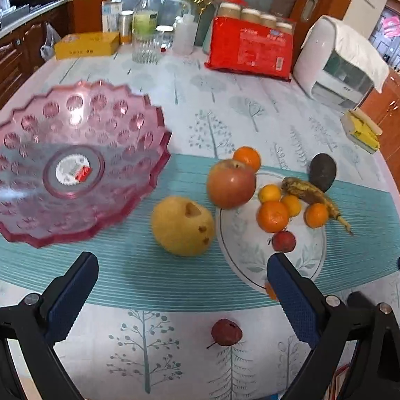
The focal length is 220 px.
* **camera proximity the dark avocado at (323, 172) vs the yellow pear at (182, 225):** The yellow pear.
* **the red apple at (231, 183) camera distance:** 259 millimetres.
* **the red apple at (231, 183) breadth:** 64 millimetres.
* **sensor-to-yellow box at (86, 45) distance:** 446 millimetres.
